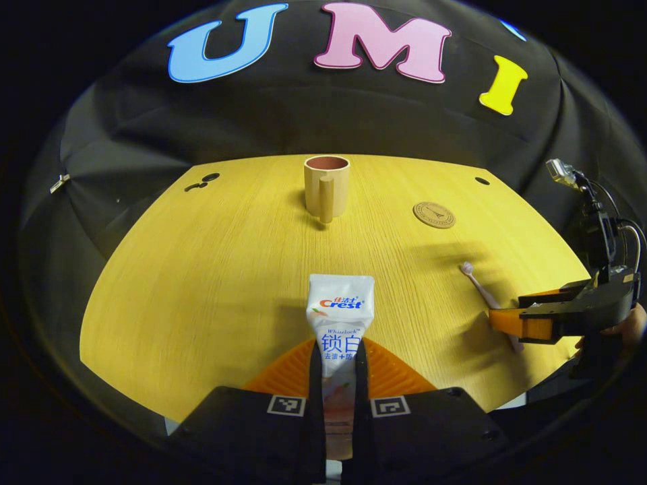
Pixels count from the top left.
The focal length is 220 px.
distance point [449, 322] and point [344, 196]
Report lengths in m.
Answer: About 0.281 m, straight-line.
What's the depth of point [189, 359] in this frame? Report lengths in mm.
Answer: About 187 mm from the camera.
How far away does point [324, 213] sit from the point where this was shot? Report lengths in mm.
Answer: The depth is 332 mm.
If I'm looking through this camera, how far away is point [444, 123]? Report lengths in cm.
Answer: Roughly 48.2 cm from the viewpoint.
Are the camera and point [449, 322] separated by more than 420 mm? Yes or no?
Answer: No.
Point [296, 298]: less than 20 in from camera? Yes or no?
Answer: Yes.
